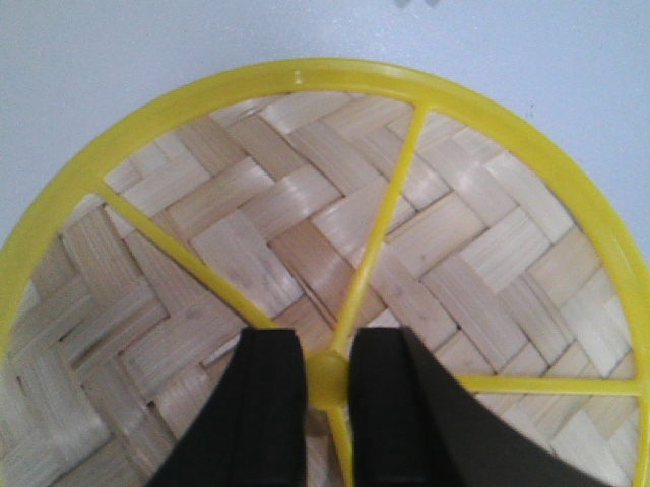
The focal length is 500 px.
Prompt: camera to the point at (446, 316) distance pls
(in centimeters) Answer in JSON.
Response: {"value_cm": 14.1}

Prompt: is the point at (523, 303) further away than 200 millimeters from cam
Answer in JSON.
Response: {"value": false}

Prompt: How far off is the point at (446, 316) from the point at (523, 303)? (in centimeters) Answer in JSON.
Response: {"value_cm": 2.5}

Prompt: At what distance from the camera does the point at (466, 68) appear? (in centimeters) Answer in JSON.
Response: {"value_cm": 32.4}

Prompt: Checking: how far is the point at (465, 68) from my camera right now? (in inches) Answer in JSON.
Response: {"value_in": 12.7}

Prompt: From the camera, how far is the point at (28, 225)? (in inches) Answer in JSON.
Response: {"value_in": 6.1}

